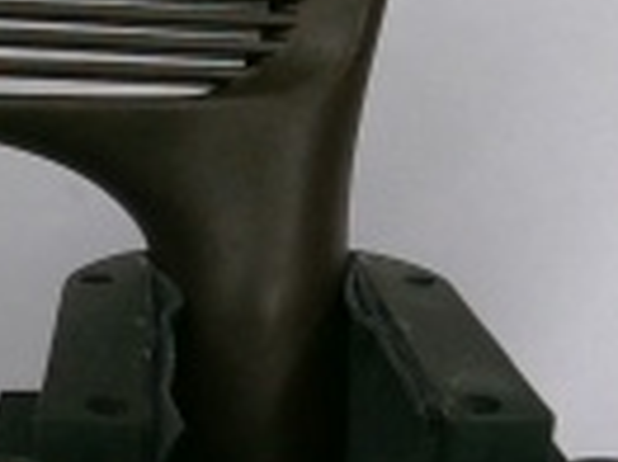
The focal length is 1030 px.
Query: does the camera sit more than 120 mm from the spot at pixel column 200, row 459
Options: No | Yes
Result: No
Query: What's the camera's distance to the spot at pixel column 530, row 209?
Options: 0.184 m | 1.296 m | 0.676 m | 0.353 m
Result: 0.184 m
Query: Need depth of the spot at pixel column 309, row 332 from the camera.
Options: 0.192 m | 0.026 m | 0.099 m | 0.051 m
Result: 0.099 m
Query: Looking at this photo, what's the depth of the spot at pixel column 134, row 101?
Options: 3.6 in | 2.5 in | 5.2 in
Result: 3.6 in
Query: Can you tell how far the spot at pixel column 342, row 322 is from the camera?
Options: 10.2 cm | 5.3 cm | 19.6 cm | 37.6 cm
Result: 10.2 cm
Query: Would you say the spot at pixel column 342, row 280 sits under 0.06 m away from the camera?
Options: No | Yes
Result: No
